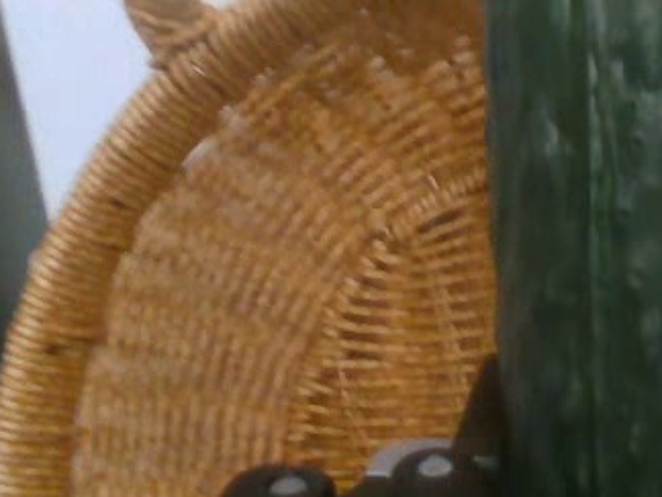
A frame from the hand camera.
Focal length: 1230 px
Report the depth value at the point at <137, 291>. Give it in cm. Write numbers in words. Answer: thirty-three centimetres
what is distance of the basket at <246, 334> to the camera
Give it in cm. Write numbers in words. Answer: thirty-five centimetres
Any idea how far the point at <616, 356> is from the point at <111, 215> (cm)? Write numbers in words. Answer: twenty centimetres
